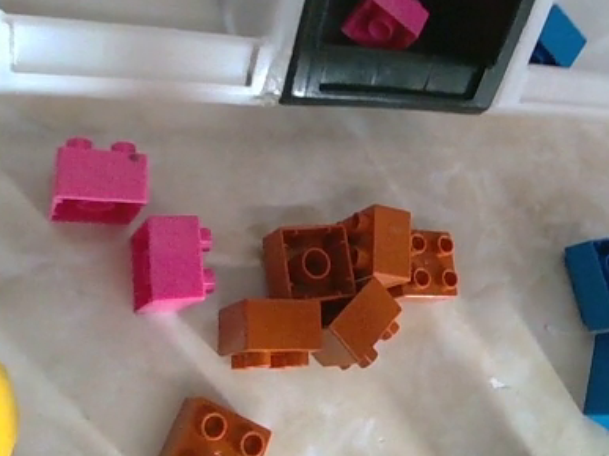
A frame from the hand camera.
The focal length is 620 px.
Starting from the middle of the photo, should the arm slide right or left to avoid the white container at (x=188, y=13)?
right
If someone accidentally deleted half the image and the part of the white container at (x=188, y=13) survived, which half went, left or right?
right
